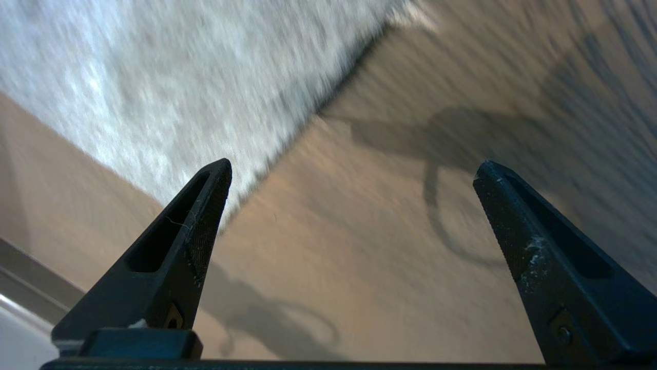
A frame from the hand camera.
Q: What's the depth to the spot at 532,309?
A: 3.4 inches
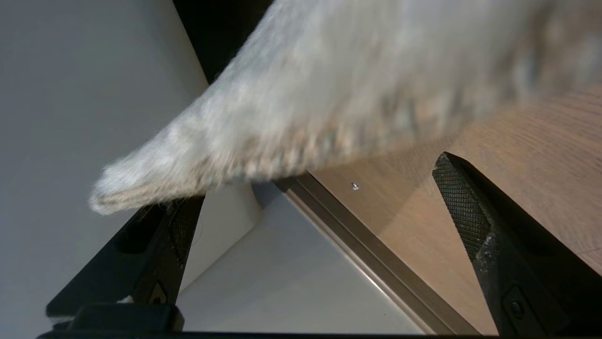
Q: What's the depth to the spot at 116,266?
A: 2.6 inches
